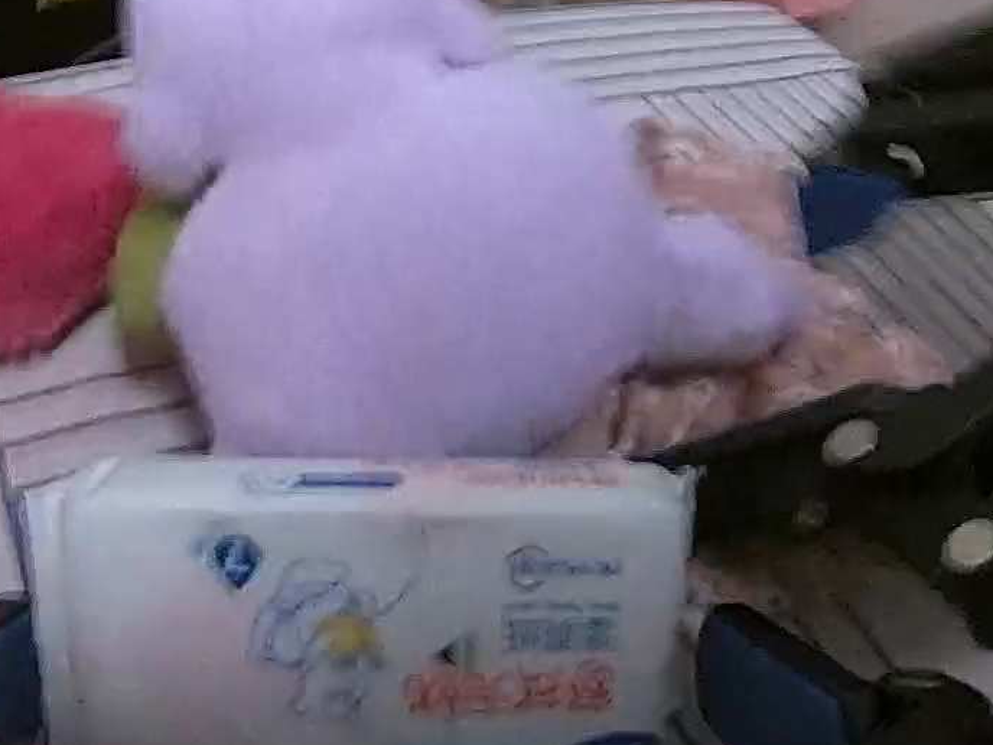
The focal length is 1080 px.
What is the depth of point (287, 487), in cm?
12.8
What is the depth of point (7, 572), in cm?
16.7
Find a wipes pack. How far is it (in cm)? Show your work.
Position in the image: (368, 621)
Endpoints: (32, 625), (679, 625)
Apparent size = 679 - 32 = 647 px
Physical size ≈ 8.1 cm
Distance from the camera = focal length · physical size / apparent size = 1080 · 8.1 / 647 = 13.5 cm
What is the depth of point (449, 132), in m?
0.151
